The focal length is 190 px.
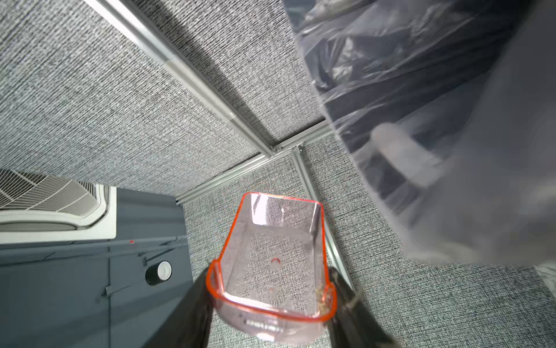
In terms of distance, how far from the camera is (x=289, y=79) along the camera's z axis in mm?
501

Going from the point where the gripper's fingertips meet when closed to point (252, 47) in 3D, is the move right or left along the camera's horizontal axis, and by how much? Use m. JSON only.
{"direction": "left", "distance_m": 0.037}

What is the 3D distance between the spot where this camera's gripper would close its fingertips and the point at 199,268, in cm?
82.2

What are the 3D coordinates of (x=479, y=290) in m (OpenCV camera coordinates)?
(0.524, 0.284, 0.486)

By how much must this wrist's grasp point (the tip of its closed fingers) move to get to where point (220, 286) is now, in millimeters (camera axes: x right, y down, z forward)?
(-21, -6, -15)

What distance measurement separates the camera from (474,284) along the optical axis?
0.493 metres

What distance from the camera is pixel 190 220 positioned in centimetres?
85.7

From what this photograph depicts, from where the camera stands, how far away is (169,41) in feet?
0.991

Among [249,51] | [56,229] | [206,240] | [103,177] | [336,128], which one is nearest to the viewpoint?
[336,128]

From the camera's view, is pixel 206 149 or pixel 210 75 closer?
pixel 210 75

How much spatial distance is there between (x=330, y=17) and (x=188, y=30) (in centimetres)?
26.3

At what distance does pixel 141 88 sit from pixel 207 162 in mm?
341

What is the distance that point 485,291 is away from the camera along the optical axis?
482 mm

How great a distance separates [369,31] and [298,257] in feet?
0.558

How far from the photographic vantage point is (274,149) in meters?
0.747

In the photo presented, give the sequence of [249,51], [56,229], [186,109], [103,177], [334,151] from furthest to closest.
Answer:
[56,229], [334,151], [103,177], [186,109], [249,51]

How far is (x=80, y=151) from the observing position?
444 millimetres

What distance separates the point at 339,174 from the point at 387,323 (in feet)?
1.374

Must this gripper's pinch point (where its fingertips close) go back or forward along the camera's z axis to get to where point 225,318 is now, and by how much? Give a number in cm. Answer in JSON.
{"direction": "back", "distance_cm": 2.4}

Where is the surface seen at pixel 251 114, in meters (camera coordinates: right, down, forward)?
(-0.057, -0.147, 0.567)

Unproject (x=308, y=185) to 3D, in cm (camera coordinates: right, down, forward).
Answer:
(13.6, 5.5, 70.1)

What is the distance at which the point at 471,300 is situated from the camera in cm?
48.9

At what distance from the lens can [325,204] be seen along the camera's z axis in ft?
2.231

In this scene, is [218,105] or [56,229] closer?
[218,105]

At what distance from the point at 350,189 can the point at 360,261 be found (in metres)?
0.209

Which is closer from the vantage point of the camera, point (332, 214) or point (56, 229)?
point (332, 214)

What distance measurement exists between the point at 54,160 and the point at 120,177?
0.507 ft
